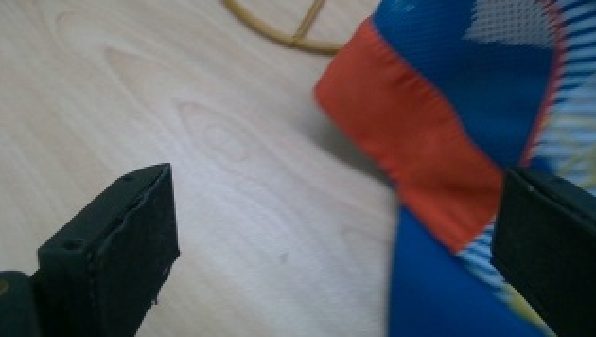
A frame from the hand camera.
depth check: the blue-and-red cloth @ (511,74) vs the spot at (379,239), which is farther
The farther one is the spot at (379,239).
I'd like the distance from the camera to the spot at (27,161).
Approximately 7.2 in.
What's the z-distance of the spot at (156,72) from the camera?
8.2 in, roughly.
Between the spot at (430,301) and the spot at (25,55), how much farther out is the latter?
Around 2.8 in deeper.
